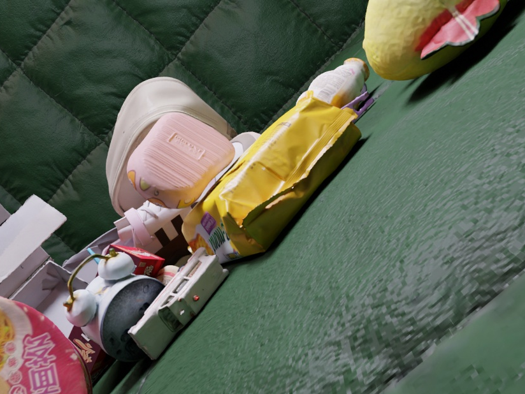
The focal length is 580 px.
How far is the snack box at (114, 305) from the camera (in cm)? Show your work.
Edge pixels: (67, 286), (145, 353)
Actual span across the view ≈ 11.8 cm
Span in pixels = √((145 − 67)² + (353 − 286)²) = 103 px
Depth = focal length × actual span ÷ span in pixels = 580 × 11.8 ÷ 103 = 66.4 cm
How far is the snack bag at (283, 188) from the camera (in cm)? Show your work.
Edge pixels: (347, 108), (210, 254)
Actual span across the view ≈ 20.6 cm
Span in pixels = √((347 − 210)² + (254 − 108)²) = 200 px
Depth = focal length × actual span ÷ span in pixels = 580 × 20.6 ÷ 200 = 59.7 cm
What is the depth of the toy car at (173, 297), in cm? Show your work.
Edge pixels: (216, 257), (140, 348)
Actual span across the view ≈ 11.1 cm
Span in pixels = √((216 − 140)² + (348 − 257)²) = 119 px
Depth = focal length × actual span ÷ span in pixels = 580 × 11.1 ÷ 119 = 54.1 cm
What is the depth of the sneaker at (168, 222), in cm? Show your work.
Edge pixels: (243, 132), (167, 263)
Actual span across the view ≈ 20.7 cm
Span in pixels = √((243 − 167)² + (263 − 132)²) = 151 px
Depth = focal length × actual span ÷ span in pixels = 580 × 20.7 ÷ 151 = 79.5 cm
